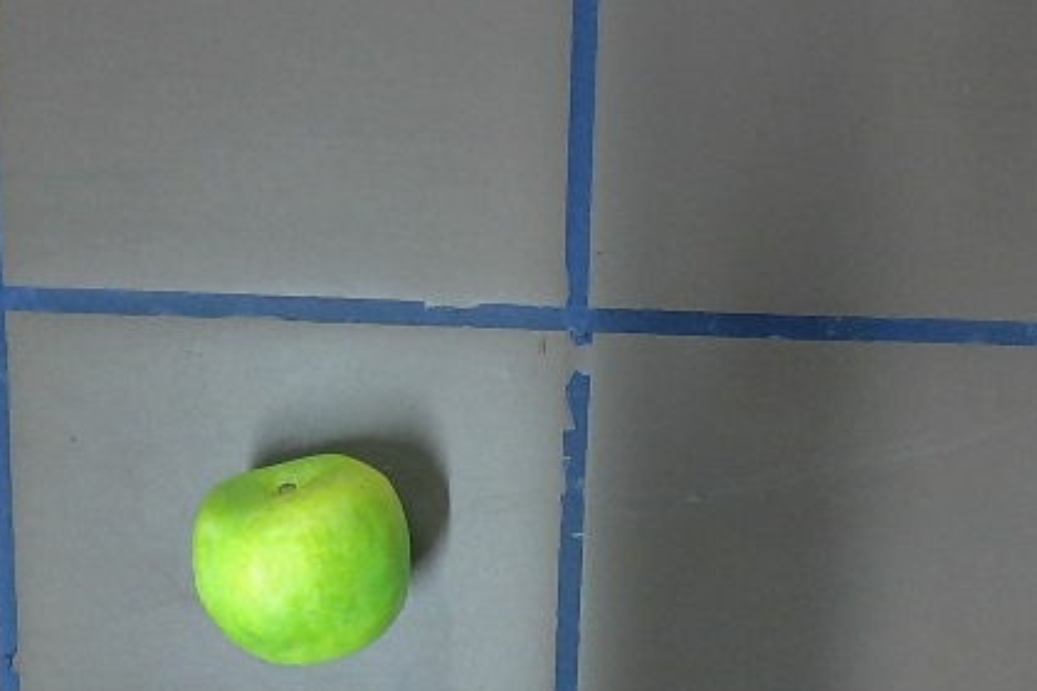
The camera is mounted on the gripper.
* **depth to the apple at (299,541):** 41.1 centimeters
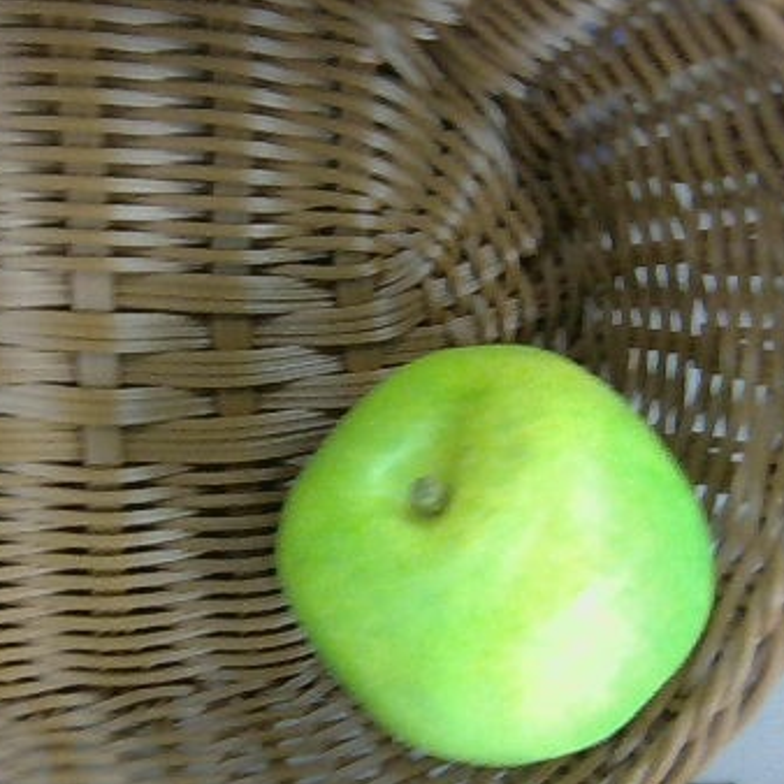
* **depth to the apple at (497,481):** 20.4 centimeters
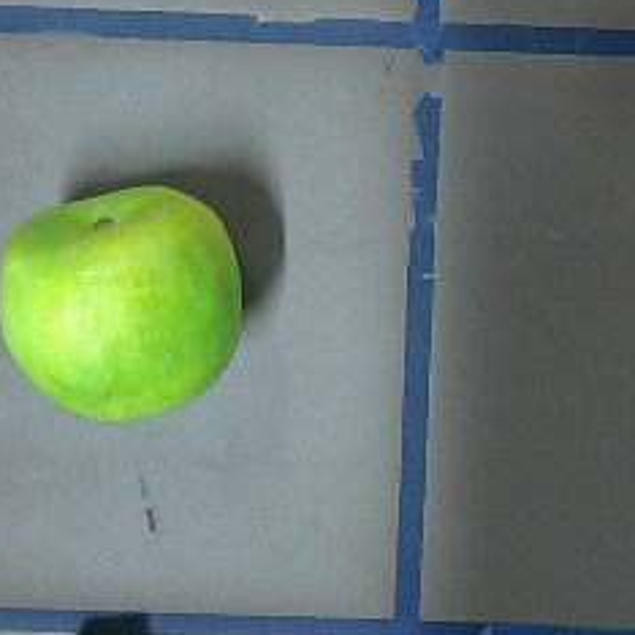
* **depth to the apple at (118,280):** 40.5 centimeters
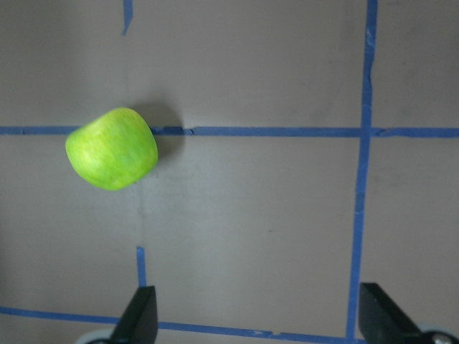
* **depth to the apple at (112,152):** 29.7 centimeters
